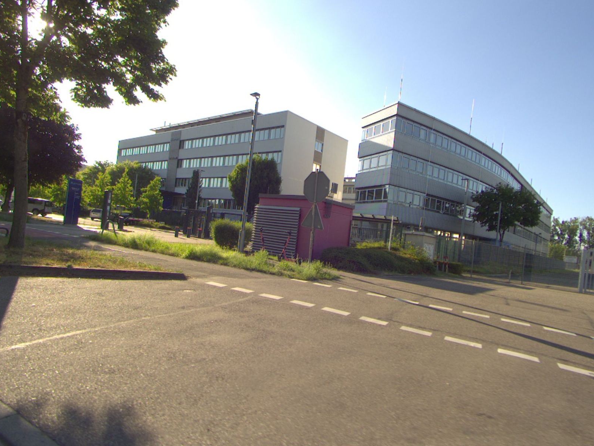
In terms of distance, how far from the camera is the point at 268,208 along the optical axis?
59.8 ft

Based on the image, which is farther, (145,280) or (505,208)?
(505,208)

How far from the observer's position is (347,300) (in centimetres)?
769

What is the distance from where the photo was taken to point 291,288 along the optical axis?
835 cm

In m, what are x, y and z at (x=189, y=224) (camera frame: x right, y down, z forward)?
(-10.91, 0.14, 36.74)

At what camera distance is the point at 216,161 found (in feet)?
215

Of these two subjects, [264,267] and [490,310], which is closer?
[490,310]

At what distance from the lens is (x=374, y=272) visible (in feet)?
47.3

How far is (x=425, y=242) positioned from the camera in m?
20.3

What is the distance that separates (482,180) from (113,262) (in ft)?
171

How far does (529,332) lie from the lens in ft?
21.7

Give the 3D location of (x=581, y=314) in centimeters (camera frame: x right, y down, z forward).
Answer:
(726, 225, 961)

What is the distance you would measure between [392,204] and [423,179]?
5666mm

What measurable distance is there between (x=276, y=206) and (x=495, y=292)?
32.6 ft

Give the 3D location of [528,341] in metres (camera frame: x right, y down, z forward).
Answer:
(3.72, 1.84, 6.00)

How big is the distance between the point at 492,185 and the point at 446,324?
150 feet

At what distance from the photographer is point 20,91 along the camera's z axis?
8893mm

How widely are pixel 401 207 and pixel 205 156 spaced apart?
40.0 metres

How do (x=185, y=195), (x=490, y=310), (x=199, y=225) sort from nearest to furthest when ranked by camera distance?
(x=490, y=310) → (x=199, y=225) → (x=185, y=195)

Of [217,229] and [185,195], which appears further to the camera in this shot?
[185,195]

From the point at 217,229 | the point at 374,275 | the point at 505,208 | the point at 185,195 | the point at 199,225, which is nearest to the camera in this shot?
the point at 374,275

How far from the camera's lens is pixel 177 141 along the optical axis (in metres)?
73.1

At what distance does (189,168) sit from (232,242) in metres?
53.9
